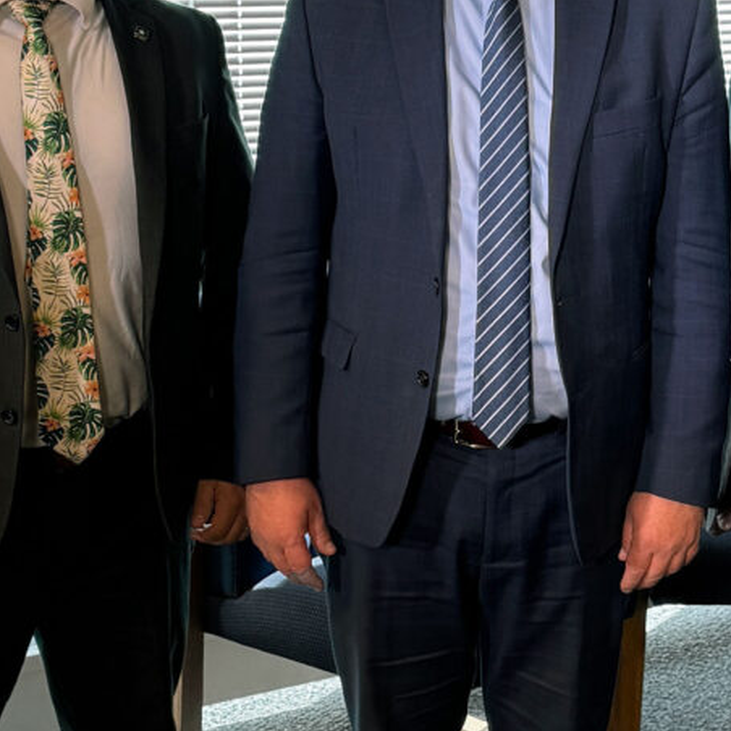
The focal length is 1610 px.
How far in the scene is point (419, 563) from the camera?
208 cm

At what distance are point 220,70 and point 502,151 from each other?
1.58 feet

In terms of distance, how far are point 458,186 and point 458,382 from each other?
244 mm

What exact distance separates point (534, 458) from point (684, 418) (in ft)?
0.64

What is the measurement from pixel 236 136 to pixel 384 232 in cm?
37

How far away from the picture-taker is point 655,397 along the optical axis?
2047 millimetres

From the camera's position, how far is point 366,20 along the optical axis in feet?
6.65

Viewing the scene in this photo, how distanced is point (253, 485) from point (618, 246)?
563 millimetres

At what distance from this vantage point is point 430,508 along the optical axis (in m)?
2.06

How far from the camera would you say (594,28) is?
1978mm

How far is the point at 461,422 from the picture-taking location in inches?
79.9

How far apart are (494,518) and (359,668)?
0.91ft

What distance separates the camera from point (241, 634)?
2970 millimetres

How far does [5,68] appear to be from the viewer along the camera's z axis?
6.82 ft

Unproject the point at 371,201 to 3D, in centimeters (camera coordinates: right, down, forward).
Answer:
(1, -20, 201)

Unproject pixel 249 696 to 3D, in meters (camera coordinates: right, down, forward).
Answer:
(-0.26, 0.75, 3.65)

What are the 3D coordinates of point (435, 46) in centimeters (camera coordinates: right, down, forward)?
(9, -39, 199)

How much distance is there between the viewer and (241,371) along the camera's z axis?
2.09 m
